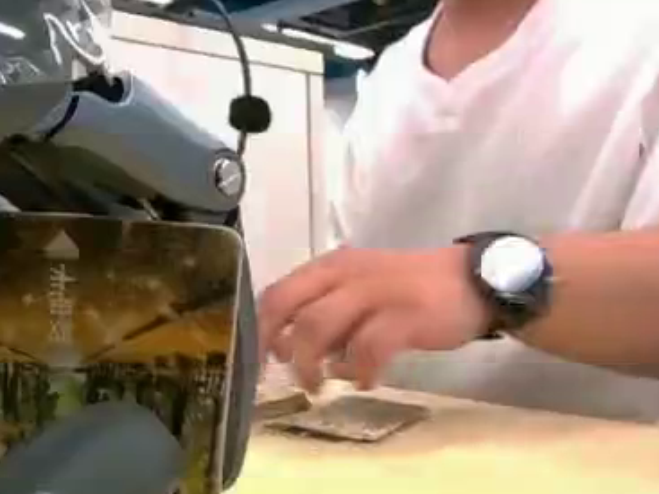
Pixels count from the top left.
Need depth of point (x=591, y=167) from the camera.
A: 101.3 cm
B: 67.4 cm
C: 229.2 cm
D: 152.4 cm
B
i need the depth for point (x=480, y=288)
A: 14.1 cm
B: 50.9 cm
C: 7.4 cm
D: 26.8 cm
B
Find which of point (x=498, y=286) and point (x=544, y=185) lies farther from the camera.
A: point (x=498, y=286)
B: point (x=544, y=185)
B
